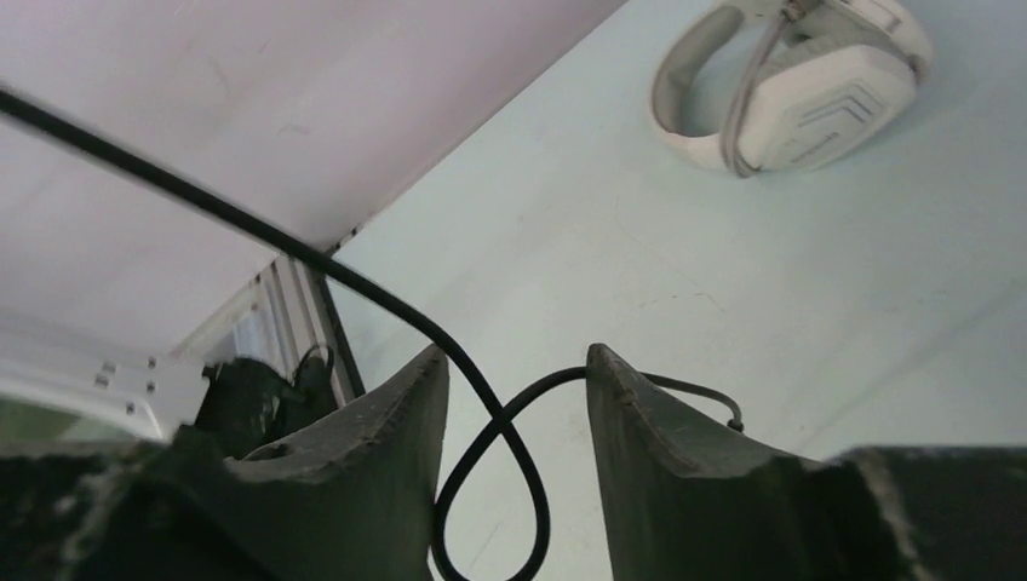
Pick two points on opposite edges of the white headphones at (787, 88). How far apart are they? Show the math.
Real size ≈ 20.5 cm
Endpoints: (652, 88), (916, 88)
Size in pixels = 916 - 652 = 264 px
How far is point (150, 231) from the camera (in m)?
0.63
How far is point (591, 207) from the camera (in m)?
0.51
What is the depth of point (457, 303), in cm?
53.5
